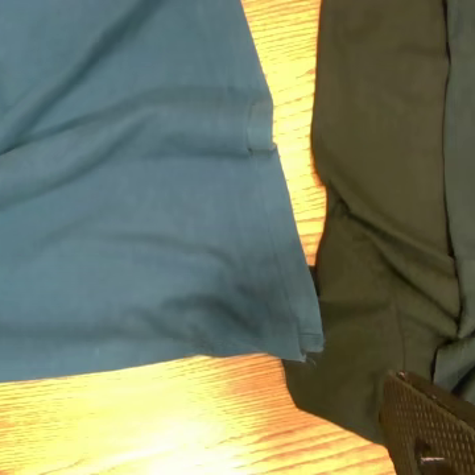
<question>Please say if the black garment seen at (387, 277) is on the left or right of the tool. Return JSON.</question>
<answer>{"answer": "right"}</answer>
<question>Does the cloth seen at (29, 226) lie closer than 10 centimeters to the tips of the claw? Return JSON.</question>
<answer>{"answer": false}</answer>
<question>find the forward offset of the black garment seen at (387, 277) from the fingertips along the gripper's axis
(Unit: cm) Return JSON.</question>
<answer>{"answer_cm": 20.6}</answer>
